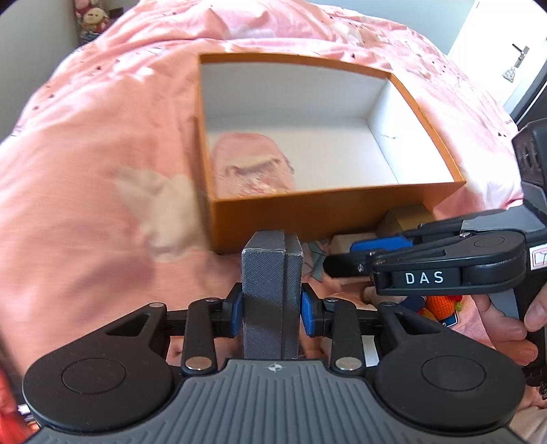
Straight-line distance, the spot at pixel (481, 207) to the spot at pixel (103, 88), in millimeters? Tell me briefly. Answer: Just about 545mm.
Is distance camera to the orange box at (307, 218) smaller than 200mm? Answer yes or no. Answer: No.
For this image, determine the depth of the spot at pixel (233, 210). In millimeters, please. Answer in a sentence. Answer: It's 190mm away.
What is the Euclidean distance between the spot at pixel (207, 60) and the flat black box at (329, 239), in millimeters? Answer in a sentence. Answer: I'd need a view that shows the flat black box, and this one doesn't.
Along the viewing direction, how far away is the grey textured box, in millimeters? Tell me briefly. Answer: 128mm.
